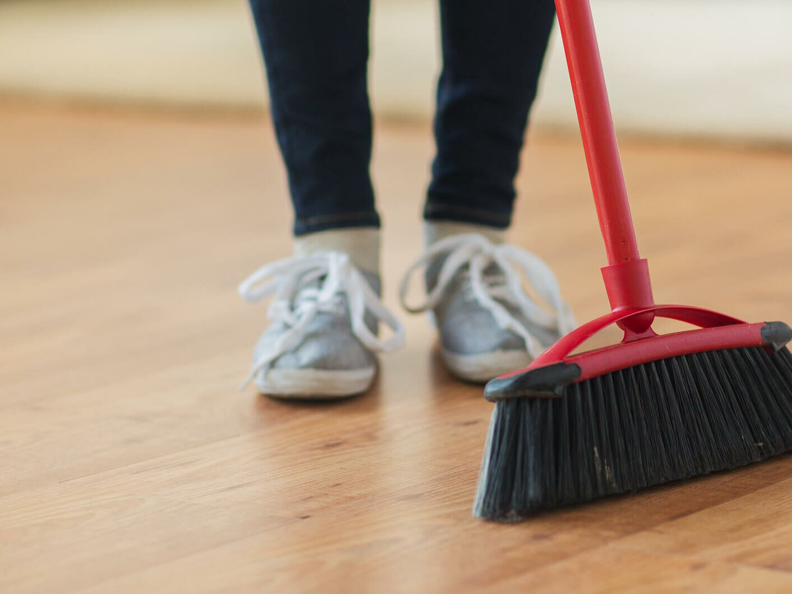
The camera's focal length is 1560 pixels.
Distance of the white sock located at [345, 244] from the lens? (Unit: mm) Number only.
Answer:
1423
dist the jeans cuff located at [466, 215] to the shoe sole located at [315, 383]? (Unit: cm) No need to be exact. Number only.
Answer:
24
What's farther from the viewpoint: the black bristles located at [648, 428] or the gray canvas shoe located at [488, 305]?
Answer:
gray canvas shoe
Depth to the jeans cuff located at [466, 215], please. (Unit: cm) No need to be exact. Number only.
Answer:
147
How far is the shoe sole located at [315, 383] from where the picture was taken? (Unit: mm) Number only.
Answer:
1338
